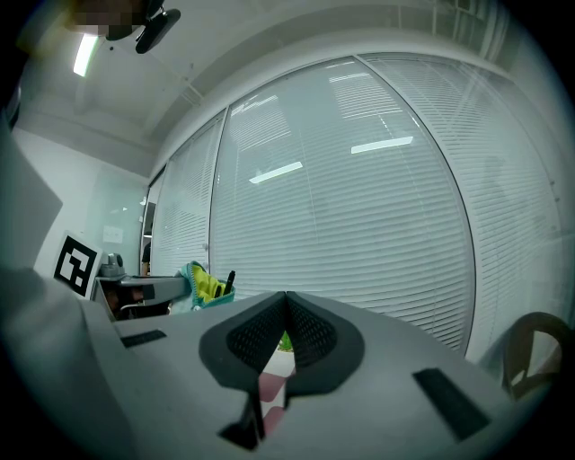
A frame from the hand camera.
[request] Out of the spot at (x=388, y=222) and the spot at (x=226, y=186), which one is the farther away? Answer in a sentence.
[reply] Of the spot at (x=388, y=222) and the spot at (x=226, y=186), the more distant from the viewpoint is the spot at (x=226, y=186).
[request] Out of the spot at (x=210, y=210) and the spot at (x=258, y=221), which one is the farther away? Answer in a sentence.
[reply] Of the spot at (x=210, y=210) and the spot at (x=258, y=221), the more distant from the viewpoint is the spot at (x=210, y=210).
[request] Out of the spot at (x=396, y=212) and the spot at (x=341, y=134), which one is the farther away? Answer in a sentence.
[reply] Of the spot at (x=396, y=212) and the spot at (x=341, y=134), the more distant from the viewpoint is the spot at (x=341, y=134).
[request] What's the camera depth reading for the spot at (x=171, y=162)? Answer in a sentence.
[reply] The distance between the lens and the spot at (x=171, y=162) is 122.3 cm.
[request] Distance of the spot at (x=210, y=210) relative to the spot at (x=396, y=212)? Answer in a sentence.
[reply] The distance from the spot at (x=396, y=212) to the spot at (x=210, y=210) is 82.4 cm.
